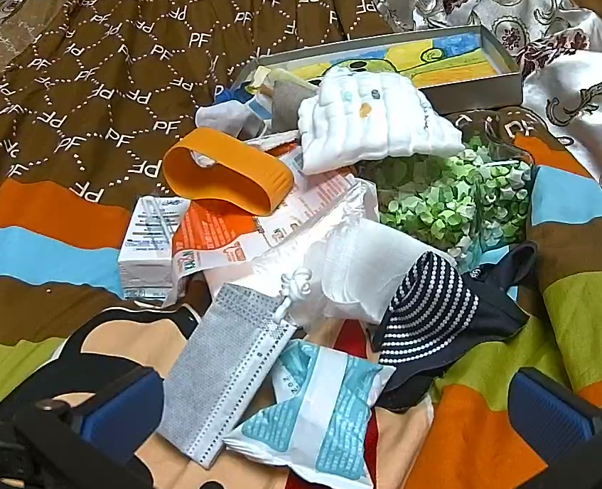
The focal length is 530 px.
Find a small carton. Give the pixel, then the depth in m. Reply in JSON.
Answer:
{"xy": [149, 245], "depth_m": 0.382}

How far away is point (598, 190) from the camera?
0.376 metres

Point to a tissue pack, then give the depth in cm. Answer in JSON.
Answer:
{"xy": [350, 259], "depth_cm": 32.7}

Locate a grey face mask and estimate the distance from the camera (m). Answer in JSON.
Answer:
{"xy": [220, 366], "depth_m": 0.286}

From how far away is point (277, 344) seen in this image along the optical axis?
0.931 feet

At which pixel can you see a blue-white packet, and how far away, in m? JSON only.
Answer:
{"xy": [320, 422], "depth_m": 0.265}

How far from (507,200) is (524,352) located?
0.445 ft

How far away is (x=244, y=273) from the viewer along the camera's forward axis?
0.369 m

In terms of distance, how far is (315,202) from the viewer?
1.358ft

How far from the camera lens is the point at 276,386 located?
286 mm

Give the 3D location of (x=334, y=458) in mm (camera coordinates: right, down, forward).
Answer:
(15, 106, 251)

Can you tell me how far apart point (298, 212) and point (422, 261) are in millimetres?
123

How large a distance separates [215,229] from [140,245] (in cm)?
6.0

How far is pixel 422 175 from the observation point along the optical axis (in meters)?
0.411

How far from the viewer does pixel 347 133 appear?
40.6 centimetres

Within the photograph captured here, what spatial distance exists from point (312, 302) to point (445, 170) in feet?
0.537

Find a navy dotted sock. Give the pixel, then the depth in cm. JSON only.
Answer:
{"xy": [434, 302], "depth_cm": 31.7}

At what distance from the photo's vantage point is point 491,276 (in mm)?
341

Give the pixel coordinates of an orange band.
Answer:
[228,174]

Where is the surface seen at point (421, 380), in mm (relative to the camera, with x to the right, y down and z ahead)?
(71, 80, 303)
